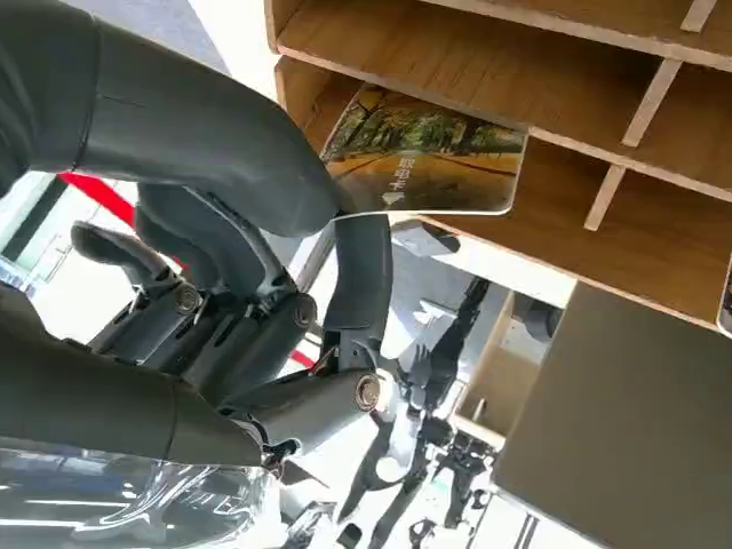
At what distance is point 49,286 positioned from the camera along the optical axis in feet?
9.483

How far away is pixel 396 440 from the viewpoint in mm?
1807

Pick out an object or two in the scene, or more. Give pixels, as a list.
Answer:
- card (426, 167)

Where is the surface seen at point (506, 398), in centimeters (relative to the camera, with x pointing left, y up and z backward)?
(-71.8, -64.1, -260.1)

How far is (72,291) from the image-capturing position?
3.045 metres

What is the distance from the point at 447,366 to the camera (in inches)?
82.41

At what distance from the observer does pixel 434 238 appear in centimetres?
50.2

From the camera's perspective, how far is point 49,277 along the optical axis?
288.9 centimetres

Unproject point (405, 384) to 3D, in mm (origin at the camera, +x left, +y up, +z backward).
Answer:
(-146, -418, -1890)

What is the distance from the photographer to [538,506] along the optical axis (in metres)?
0.188

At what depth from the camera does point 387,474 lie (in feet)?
5.823
